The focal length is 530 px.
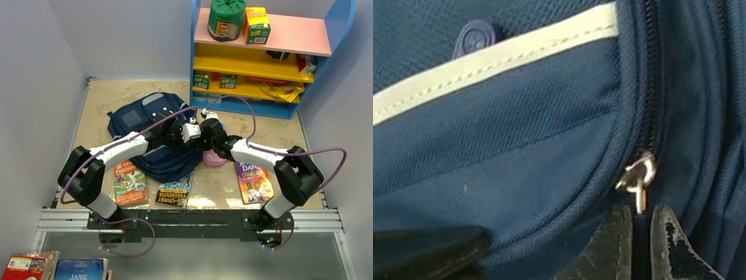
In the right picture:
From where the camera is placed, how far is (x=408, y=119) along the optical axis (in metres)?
0.170

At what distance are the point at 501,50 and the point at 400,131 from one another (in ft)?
0.140

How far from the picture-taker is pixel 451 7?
6.52 inches

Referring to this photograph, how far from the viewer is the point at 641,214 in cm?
14.1

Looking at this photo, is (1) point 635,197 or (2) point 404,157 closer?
(1) point 635,197

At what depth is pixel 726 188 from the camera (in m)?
0.151

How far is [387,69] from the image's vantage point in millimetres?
179

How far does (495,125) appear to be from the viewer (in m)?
0.158

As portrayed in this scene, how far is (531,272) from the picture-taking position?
165 millimetres

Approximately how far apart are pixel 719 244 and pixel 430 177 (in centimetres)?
9.1

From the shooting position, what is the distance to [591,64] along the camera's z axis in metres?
0.143

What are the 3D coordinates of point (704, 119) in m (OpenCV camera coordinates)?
(0.042, -0.006, 0.149)

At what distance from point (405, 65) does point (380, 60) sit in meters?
0.011

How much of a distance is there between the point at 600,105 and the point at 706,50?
0.110ft

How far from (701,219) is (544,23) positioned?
2.87 inches

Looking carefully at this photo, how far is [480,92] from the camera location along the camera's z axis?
15.8 cm

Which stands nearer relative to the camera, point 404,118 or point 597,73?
point 597,73

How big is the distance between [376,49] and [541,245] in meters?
0.083

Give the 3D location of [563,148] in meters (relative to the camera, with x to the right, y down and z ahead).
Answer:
(0.001, 0.002, 0.151)

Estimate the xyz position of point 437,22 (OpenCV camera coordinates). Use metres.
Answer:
(-0.036, -0.035, 0.168)

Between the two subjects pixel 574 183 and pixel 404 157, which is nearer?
pixel 574 183
